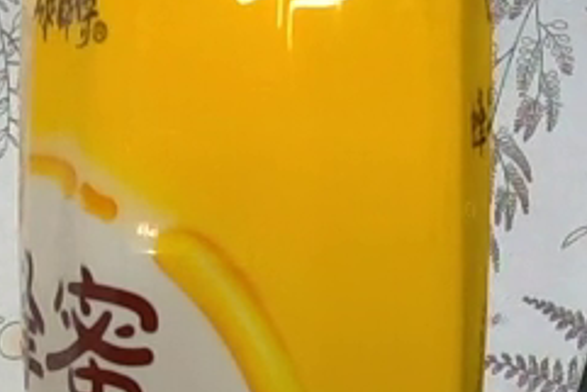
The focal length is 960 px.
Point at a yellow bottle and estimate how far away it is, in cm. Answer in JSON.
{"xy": [256, 152], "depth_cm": 7.7}
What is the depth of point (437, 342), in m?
0.085
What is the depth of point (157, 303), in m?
0.080
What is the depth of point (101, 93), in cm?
7.8
